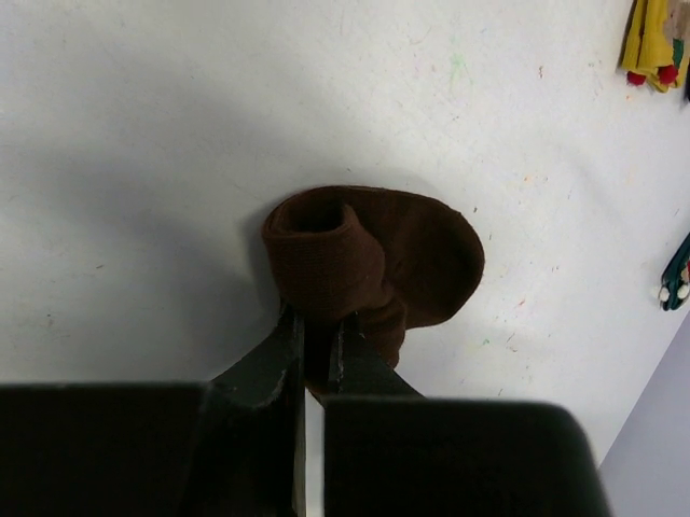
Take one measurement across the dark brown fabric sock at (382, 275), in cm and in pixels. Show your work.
Actual span ~ 6.5 cm
Edge pixels: (354, 187), (403, 340)
Apparent span = sqrt((403 - 354)**2 + (340 - 187)**2) = 161 px
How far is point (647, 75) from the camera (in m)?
0.261
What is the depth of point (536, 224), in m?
0.262
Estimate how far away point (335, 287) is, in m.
0.129
